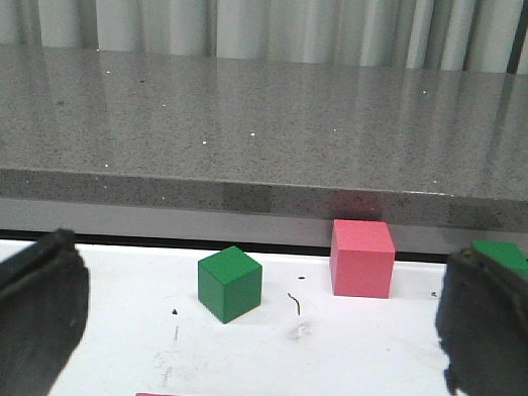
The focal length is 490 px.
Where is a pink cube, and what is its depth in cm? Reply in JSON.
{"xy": [362, 250], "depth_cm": 51.1}
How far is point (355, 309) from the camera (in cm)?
51.8
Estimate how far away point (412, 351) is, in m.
0.469
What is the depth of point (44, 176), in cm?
57.2
